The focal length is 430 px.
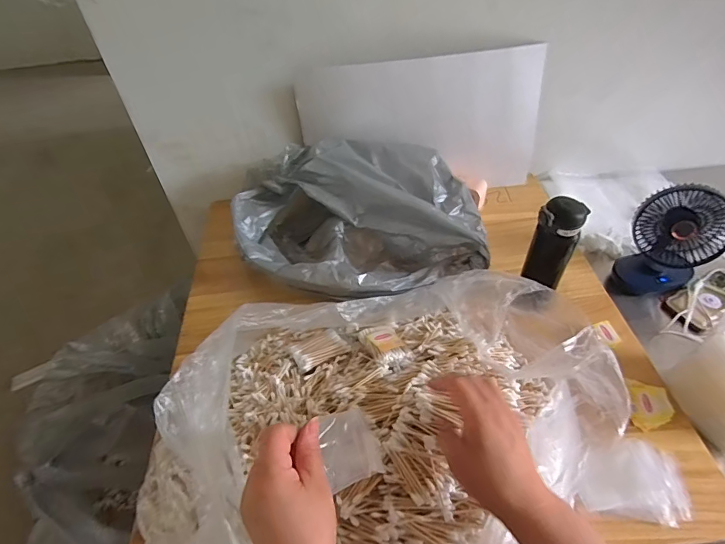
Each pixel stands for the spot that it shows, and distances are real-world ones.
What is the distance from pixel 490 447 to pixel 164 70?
838mm

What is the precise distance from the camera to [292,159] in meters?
0.815

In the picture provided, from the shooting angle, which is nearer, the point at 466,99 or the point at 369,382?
the point at 369,382

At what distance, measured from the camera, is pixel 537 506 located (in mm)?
343

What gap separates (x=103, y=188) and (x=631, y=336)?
1.928m

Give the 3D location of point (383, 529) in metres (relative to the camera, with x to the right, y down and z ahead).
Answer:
(0.021, 0.259, 0.430)

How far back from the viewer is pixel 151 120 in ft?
2.820

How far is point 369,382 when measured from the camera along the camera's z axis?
0.545m

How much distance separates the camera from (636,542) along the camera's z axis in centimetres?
52.6

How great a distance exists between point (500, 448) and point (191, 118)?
830 mm

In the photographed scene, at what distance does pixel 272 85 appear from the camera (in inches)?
33.17

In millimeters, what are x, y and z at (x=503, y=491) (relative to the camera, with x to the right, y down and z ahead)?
(115, 179, 348)

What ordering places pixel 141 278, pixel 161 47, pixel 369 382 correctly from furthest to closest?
1. pixel 141 278
2. pixel 161 47
3. pixel 369 382

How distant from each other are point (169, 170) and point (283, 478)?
2.648 feet

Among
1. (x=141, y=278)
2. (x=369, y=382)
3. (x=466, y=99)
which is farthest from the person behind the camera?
(x=141, y=278)

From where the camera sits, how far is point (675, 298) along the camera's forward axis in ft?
2.695

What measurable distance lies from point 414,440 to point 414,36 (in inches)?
29.33

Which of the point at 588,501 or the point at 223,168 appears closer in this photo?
the point at 588,501

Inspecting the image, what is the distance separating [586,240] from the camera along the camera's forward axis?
90.3cm

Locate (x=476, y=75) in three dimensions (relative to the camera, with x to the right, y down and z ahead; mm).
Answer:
(229, -396, 862)

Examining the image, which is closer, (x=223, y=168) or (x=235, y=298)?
(x=235, y=298)

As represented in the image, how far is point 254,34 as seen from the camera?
781mm

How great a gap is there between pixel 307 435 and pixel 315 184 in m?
0.547
